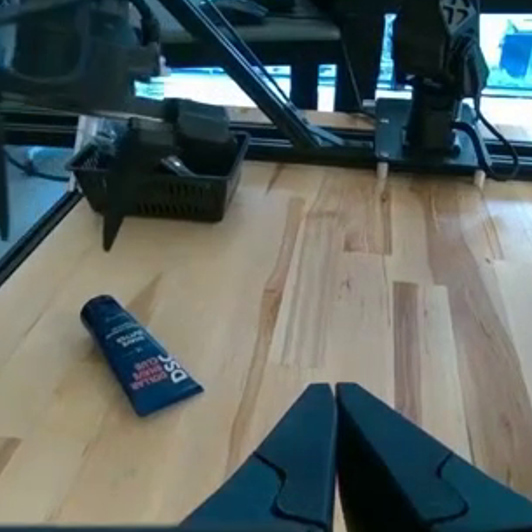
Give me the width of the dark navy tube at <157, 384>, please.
0.034m

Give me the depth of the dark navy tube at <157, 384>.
0.358m

